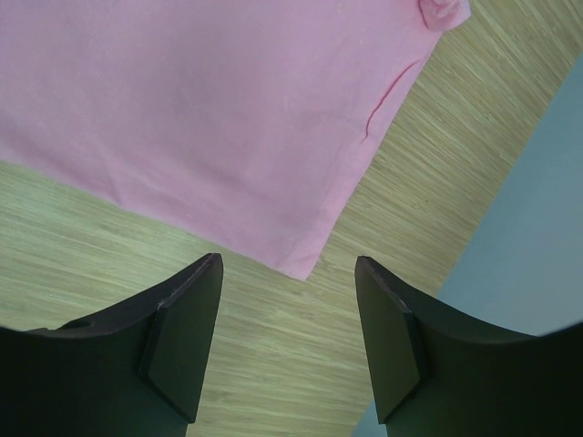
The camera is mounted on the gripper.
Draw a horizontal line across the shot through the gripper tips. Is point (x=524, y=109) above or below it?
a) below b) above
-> b
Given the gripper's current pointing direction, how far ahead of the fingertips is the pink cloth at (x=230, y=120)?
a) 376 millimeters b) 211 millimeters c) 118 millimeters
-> c
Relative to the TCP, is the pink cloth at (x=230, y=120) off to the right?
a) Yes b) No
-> b
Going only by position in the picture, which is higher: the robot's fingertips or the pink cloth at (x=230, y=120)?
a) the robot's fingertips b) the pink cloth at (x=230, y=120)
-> b
